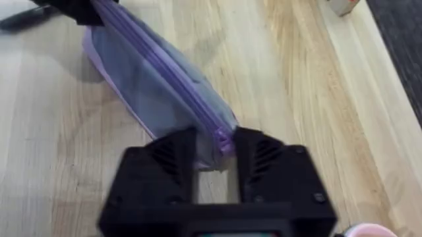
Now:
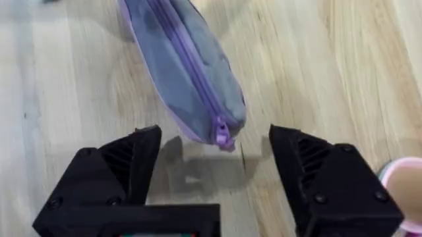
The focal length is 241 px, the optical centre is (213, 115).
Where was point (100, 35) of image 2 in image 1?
[55, 72]
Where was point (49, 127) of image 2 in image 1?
out of view
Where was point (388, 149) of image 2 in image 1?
[347, 213]
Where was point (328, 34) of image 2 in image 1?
[286, 94]
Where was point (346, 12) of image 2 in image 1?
[302, 76]
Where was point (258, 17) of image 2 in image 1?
[221, 72]
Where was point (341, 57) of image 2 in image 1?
[299, 116]
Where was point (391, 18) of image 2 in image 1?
[342, 85]
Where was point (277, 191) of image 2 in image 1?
out of view
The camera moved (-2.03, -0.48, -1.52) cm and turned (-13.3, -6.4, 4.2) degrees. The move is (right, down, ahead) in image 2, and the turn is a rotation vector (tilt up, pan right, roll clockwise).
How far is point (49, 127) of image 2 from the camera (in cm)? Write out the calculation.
In image 1: out of view, so can't triangulate
Depth by eye ≈ 28.8 cm
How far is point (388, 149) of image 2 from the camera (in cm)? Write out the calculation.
In image 1: (347, 213)
Lens distortion: small
Without the rotation = (347, 213) rotated by (13.3, 6.4, -4.2) degrees = (380, 146)
Shift in x = 380 - 388 = -8 px, too small to triangulate
Depth by eye ≈ 28.6 cm
